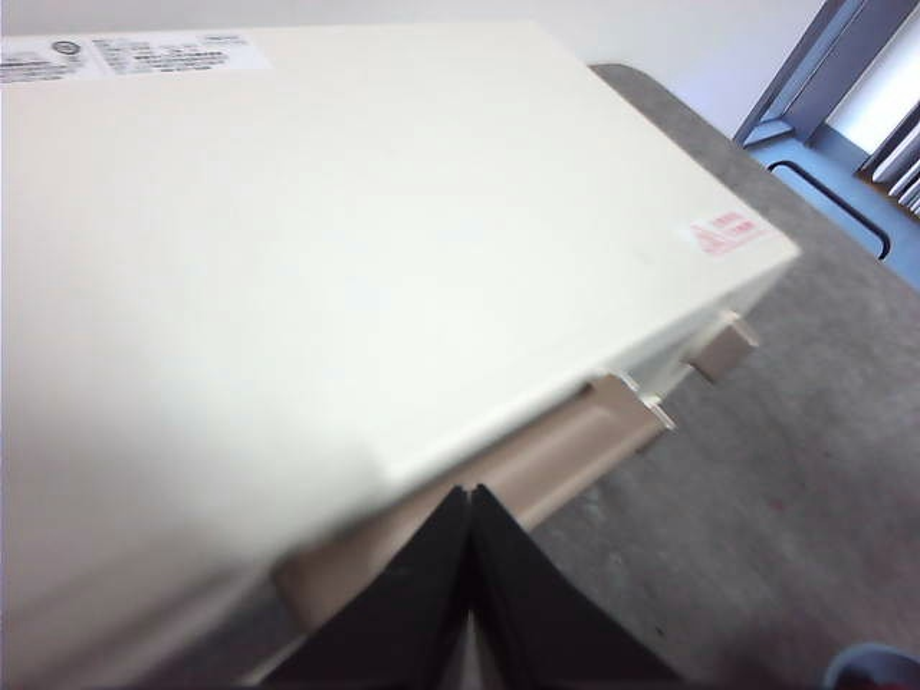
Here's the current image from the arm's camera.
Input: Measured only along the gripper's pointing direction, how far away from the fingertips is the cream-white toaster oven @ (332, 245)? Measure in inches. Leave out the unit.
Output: 4.0
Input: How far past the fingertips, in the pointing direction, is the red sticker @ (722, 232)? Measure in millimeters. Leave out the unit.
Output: 189
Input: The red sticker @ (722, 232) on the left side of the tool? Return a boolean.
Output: false
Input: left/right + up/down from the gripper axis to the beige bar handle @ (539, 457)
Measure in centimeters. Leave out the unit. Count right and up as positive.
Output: [+2.0, -3.2]
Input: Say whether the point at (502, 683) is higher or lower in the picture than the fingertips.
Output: lower
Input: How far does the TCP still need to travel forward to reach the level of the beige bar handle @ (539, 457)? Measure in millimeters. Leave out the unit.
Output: 71
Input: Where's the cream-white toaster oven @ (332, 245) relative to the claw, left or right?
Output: left
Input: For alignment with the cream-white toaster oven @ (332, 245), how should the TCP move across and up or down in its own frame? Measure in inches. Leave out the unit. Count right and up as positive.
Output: [-1.8, +1.1]
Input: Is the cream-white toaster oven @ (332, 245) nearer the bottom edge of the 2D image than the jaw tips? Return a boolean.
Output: false
